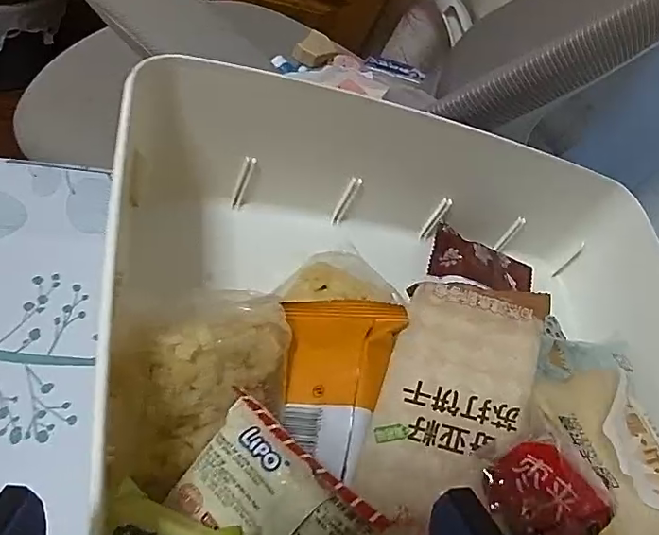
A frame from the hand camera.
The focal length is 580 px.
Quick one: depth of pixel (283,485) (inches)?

Depth: 6.8 in.

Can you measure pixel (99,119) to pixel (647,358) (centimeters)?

Straight line: 57.0 cm.

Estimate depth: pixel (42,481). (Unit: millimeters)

Around 201 mm.

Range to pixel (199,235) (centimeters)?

29.7 cm from the camera.

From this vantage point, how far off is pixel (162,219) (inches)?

11.4 in.

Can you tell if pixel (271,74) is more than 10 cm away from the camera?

Yes

